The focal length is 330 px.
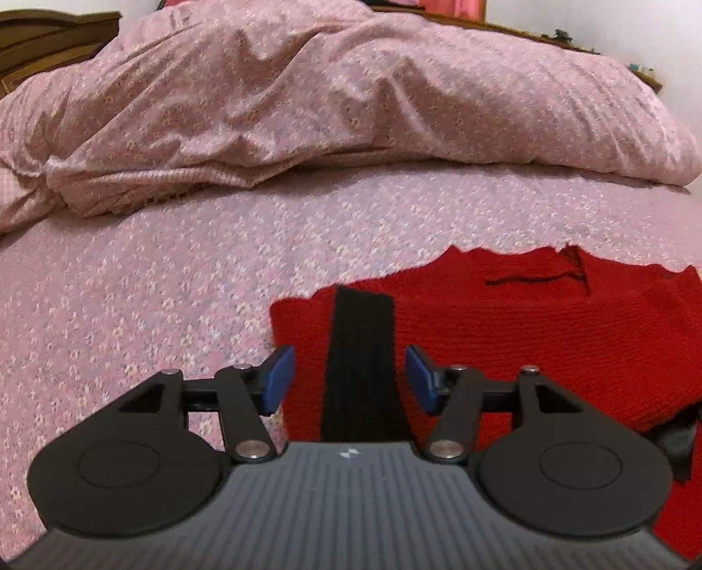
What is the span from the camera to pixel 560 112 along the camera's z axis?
36.4cm

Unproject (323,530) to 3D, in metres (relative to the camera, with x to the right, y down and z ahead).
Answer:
(-0.004, 0.040, 0.040)

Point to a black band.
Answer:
[362, 364]

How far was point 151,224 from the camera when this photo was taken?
0.320m

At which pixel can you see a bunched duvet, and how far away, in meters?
[351,97], 0.315 meters

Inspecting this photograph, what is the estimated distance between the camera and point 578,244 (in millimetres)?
304

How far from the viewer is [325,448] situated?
0.061 metres

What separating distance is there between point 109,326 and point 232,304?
11.6 centimetres

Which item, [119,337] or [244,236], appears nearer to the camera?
[119,337]

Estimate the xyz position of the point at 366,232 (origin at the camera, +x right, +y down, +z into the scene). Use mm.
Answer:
(15, -41, 307)

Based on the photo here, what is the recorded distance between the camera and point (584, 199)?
367 mm

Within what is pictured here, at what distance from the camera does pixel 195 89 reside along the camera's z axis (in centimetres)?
30.6

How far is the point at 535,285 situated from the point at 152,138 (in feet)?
1.391

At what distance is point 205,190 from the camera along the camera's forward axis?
1.203ft

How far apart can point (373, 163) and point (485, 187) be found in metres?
0.146

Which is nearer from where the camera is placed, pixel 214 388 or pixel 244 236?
pixel 214 388

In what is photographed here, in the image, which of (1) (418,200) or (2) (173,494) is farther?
(1) (418,200)

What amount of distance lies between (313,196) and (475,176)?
0.212 m

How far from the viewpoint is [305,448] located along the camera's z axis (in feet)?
0.199
